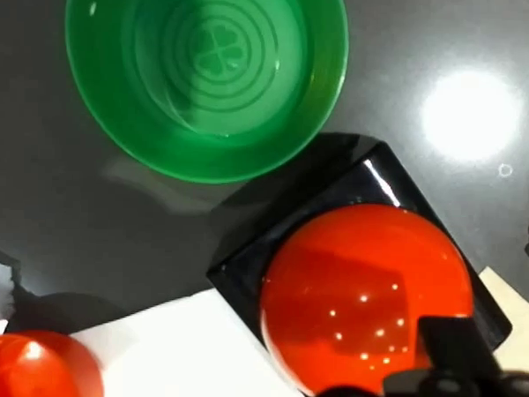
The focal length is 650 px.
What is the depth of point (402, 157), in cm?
34.3
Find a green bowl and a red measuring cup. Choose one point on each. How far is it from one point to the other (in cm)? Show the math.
Green bowl: at (206, 53), depth ≈ 31.8 cm
Red measuring cup: at (22, 382), depth ≈ 35.5 cm
Offset across the image ≈ 19.9 cm
Depth offset = 35.5 - 31.8 = 3.7 cm
Straight-line distance = sqrt(offset across the image^2 + depth offset^2) = sqrt(19.9^2 + 3.7^2) = 20.2 cm
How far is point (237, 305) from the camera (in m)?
0.286
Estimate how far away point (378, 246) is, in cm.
25.0
